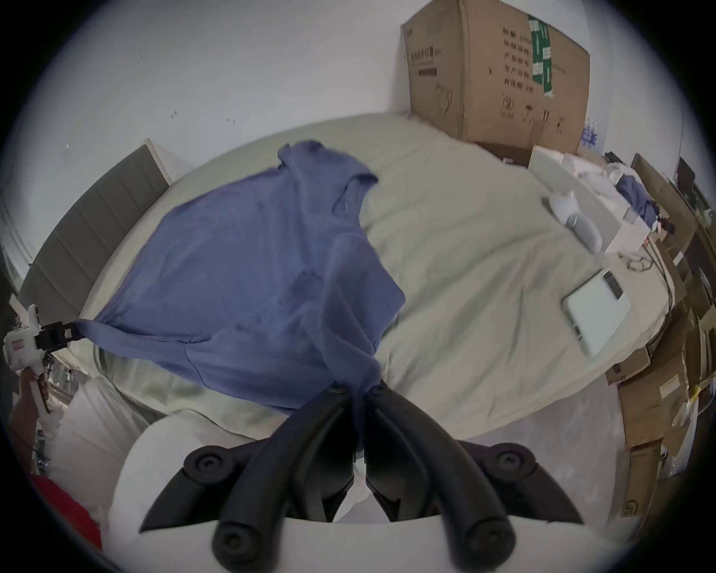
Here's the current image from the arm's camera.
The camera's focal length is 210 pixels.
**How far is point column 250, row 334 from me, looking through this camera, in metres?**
That's 0.188 m.

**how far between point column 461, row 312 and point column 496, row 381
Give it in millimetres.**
~70 mm

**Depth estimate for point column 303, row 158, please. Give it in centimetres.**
Its depth is about 37.4 cm.

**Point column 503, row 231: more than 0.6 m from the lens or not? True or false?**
false

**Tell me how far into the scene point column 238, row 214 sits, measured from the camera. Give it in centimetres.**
32.9 cm or so.

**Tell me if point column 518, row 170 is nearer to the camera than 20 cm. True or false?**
false

